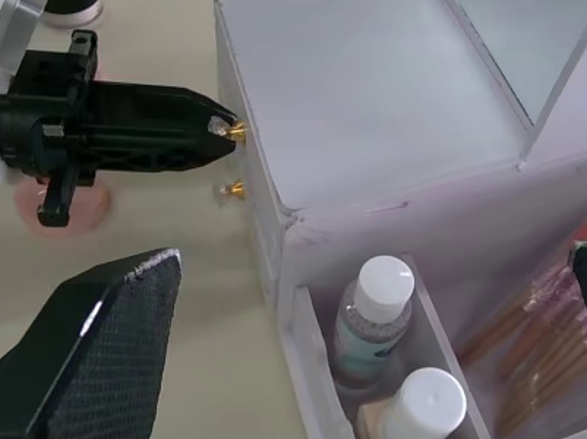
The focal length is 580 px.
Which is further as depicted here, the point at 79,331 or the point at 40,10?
the point at 40,10

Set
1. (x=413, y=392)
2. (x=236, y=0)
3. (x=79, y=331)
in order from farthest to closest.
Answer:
(x=236, y=0), (x=413, y=392), (x=79, y=331)

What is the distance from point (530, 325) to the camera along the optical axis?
0.943 ft

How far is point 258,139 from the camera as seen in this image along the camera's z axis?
262 mm

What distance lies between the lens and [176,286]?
101 millimetres

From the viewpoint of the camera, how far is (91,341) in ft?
0.222

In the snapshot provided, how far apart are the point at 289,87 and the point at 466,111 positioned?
0.288 feet

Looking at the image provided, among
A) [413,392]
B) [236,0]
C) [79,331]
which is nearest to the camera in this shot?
[79,331]

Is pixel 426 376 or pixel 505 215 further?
pixel 505 215

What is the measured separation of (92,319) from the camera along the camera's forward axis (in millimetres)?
70

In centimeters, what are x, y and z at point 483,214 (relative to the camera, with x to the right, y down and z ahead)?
(9.2, -0.3, 27.3)

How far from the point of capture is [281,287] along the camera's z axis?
0.287 m

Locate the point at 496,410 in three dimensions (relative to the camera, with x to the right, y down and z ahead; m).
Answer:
(0.105, 0.099, 0.290)

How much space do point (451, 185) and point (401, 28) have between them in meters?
0.110

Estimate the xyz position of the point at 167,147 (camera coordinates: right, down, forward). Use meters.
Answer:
(-0.063, -0.036, 0.289)

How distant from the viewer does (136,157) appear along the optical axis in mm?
293

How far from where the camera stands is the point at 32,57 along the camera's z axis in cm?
28.3

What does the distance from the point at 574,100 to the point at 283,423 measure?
21.3cm

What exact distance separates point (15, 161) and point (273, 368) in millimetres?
170

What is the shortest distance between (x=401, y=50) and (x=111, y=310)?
0.861 feet

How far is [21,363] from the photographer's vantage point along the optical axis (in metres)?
0.064

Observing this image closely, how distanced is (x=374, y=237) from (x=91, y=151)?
0.471ft
